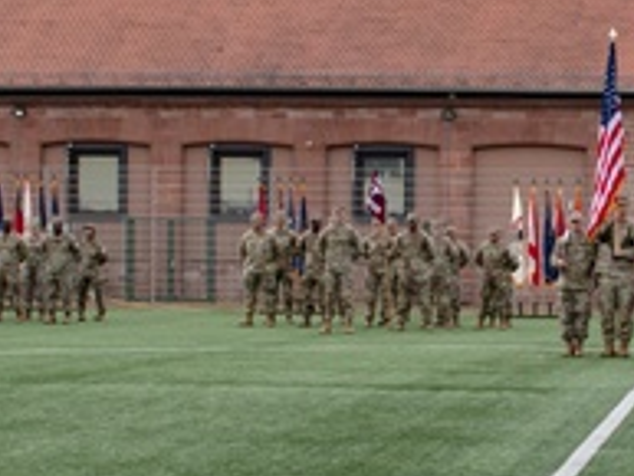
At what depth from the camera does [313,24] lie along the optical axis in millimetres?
43886

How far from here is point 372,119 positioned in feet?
139

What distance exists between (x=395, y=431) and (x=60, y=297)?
2030cm

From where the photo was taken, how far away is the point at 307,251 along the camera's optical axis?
109ft

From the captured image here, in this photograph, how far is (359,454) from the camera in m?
13.1

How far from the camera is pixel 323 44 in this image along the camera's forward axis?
43.2 metres

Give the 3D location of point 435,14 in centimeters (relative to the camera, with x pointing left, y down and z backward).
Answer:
(-222, -417, -4387)

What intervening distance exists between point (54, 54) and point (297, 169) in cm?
515

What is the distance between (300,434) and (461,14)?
1189 inches

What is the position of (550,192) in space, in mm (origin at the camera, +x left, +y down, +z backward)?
(-4161, -819, -41662)

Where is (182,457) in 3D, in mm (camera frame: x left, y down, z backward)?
(722, 1197, -12931)

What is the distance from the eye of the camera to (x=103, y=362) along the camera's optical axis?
2159 cm

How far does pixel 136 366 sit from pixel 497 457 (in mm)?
8352

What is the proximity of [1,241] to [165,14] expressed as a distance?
1169 cm

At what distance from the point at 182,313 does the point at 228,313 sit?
2.92ft

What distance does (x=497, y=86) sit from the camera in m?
41.4

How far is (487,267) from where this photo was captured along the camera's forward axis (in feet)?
111

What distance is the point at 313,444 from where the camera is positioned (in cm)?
1366
